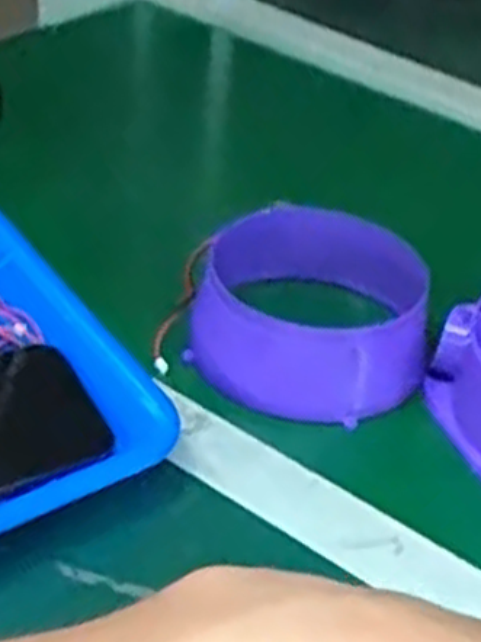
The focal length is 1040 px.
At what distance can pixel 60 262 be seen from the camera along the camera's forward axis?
1.089 m

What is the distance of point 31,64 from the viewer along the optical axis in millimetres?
890

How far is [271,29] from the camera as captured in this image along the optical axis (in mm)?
892

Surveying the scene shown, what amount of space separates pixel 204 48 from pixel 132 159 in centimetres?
12.3

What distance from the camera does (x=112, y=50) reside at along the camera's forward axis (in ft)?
3.081

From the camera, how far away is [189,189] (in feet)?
3.552

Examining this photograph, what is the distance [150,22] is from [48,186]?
0.567 ft

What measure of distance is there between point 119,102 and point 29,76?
9.5 centimetres

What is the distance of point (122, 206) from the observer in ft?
3.451

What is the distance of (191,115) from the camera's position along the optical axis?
3.347 feet

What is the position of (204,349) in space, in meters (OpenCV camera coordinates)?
(-0.018, 0.015, 0.535)

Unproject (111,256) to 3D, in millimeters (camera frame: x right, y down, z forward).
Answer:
(-132, -63, 1097)

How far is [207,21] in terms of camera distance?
93.9 centimetres

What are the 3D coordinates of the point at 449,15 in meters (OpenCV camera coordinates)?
(0.189, -0.270, 0.984)

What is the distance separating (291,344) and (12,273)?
0.139 m

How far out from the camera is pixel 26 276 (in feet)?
1.697
